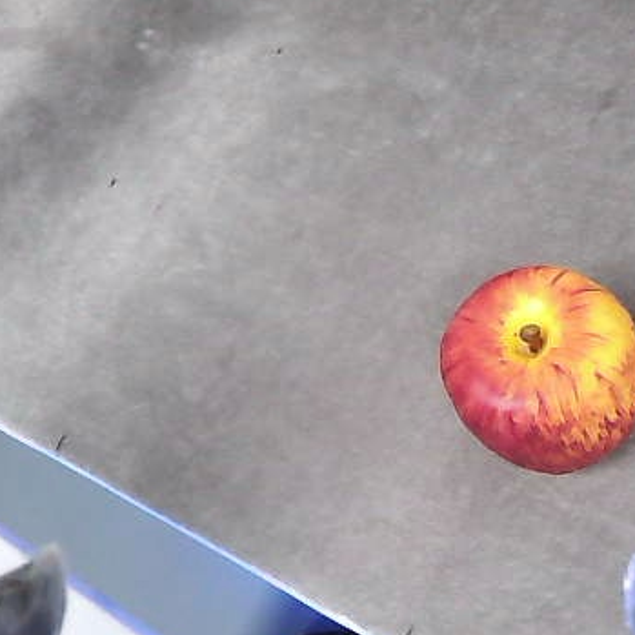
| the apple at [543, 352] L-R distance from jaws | 2.6 inches right |
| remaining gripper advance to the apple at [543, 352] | 6.0 inches |
